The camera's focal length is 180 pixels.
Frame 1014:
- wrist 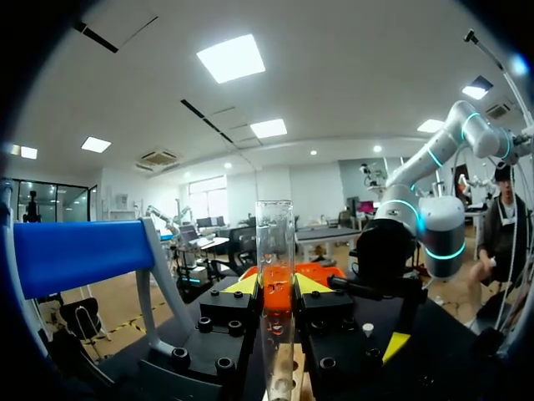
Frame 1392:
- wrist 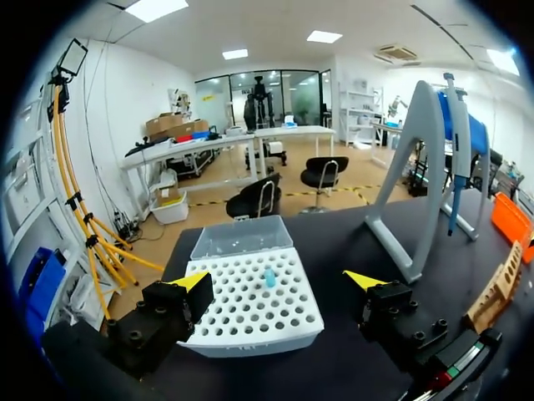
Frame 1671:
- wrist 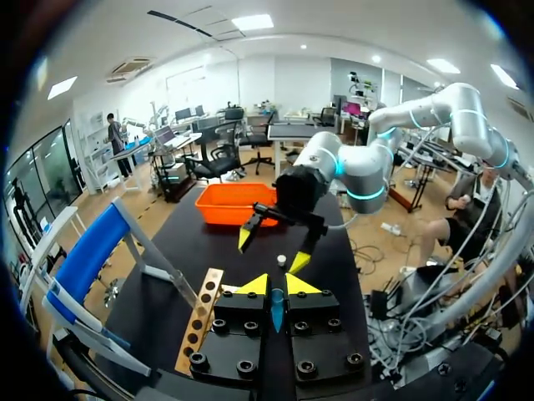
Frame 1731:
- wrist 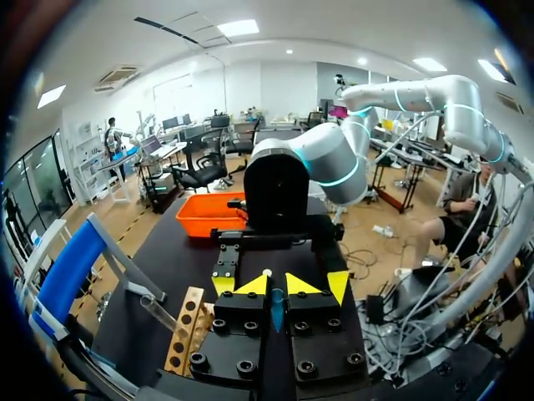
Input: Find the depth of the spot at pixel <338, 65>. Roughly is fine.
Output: 12 ft.
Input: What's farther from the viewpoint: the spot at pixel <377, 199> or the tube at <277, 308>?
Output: The spot at pixel <377, 199> is deeper.
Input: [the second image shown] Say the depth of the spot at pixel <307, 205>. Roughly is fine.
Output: The camera is 6 ft from the spot at pixel <307, 205>.
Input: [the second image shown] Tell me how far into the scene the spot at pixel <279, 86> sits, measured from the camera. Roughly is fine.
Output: Roughly 15 ft from the viewpoint.
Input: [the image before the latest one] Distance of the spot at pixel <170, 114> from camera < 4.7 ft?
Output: no
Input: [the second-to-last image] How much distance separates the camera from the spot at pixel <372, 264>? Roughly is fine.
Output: Roughly 4 ft.
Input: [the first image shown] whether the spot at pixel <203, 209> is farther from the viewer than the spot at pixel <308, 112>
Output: yes
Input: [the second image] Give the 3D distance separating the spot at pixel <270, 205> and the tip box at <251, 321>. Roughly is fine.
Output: I get 3 ft.
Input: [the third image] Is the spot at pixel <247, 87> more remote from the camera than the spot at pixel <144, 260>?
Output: yes
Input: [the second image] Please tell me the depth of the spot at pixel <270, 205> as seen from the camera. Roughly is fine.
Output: That's 4 ft.
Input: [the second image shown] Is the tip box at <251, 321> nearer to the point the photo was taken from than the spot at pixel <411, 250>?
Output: yes
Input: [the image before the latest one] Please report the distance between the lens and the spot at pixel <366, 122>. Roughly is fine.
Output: Maybe 13 ft.
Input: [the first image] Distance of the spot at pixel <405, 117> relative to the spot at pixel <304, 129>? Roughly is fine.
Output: The distance is about 7 ft.
